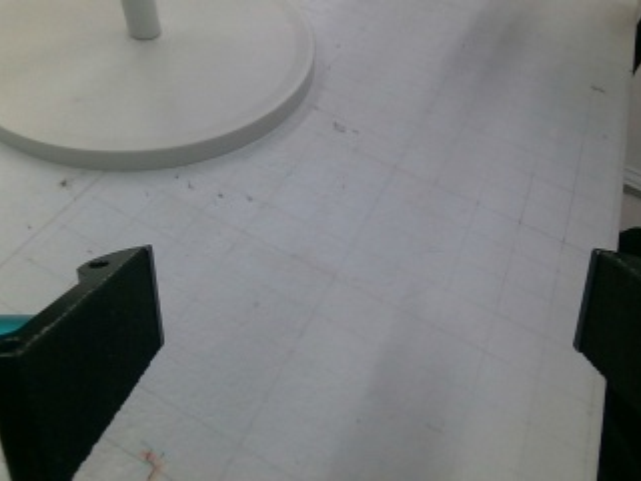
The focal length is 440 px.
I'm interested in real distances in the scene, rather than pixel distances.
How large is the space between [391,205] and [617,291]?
0.505 ft

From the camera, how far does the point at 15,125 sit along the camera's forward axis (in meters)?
0.214

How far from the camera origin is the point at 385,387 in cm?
17.0

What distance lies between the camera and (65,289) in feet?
0.588

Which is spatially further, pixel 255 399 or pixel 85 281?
pixel 255 399

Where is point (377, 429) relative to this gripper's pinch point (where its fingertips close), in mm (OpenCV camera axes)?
(11, 63, 48)

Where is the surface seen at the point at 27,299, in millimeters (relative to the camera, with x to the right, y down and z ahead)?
(-118, 24, 175)

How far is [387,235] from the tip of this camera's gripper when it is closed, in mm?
102

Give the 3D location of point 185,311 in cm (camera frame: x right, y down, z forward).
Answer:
(-5.6, 2.9, 18.0)

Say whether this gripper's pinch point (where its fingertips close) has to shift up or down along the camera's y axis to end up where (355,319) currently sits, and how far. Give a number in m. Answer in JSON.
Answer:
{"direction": "down", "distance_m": 0.026}

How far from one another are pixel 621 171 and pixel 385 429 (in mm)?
216

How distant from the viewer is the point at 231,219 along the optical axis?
20.8 centimetres

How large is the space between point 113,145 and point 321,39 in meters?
0.166

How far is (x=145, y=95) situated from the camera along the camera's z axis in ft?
0.774

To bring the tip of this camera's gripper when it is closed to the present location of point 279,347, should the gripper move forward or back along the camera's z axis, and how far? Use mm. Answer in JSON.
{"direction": "forward", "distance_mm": 62}

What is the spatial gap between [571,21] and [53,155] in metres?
0.398

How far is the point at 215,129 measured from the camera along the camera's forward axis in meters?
0.227

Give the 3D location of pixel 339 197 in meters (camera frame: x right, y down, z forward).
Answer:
(0.010, -0.022, 0.223)

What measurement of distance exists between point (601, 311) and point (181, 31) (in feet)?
0.921

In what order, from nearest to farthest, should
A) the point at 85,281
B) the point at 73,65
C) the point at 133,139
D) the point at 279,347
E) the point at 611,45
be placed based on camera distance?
the point at 85,281 < the point at 279,347 < the point at 133,139 < the point at 73,65 < the point at 611,45

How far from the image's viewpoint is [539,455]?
0.162 meters

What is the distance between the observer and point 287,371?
17.0 cm

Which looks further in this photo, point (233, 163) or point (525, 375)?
point (233, 163)

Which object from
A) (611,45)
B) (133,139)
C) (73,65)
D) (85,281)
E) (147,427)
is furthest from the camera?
(611,45)

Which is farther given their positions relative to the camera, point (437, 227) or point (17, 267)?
point (437, 227)

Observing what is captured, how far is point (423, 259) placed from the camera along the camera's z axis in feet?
0.678

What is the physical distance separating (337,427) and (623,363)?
0.110m
